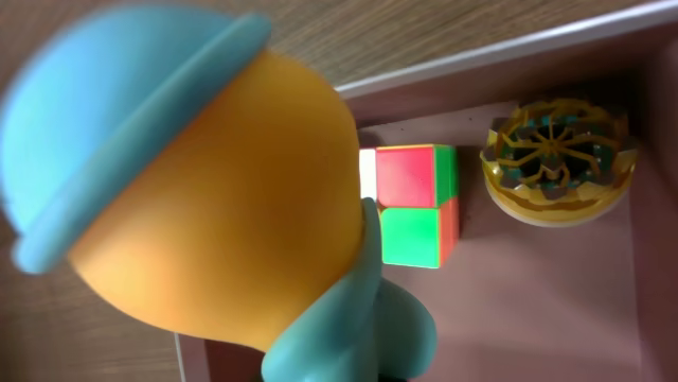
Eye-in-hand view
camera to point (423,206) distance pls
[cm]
around 14 centimeters

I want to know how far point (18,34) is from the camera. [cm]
around 42 centimeters

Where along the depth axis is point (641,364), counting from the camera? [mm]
around 146 millimeters

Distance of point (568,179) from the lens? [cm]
around 12 centimeters

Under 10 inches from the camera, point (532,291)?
yes

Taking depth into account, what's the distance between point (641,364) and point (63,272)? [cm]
around 54 centimeters

